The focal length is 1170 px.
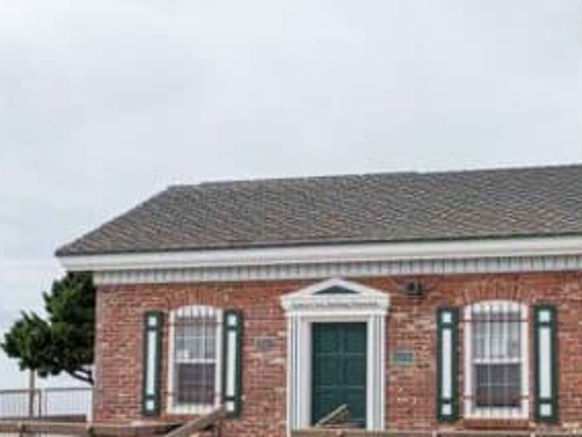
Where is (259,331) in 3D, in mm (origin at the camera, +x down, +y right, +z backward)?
(1670, -458, -17465)

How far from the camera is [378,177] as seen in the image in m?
20.4

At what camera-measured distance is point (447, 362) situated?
16130 mm

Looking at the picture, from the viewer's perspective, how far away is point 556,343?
15.5m

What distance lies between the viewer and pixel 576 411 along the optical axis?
15221 mm

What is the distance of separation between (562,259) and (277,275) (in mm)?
4285

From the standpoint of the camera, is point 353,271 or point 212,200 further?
point 212,200

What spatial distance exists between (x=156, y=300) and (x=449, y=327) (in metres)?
4.75

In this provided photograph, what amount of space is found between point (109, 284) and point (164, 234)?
1.16 metres

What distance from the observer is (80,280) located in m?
29.7

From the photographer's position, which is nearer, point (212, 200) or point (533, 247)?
point (533, 247)

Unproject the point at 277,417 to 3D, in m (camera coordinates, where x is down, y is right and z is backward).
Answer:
(2.89, -0.18, -17.10)

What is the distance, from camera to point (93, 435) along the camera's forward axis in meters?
14.7

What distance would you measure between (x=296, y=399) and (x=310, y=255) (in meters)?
2.08

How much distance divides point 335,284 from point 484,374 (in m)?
2.55

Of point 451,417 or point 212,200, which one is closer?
point 451,417

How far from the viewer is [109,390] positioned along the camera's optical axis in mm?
18385

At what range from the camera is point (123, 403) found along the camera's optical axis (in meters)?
18.2

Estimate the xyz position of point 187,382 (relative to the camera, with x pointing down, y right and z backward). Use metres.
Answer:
(2.48, -1.55, -17.96)

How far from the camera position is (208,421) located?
14991 mm

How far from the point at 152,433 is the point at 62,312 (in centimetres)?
1327
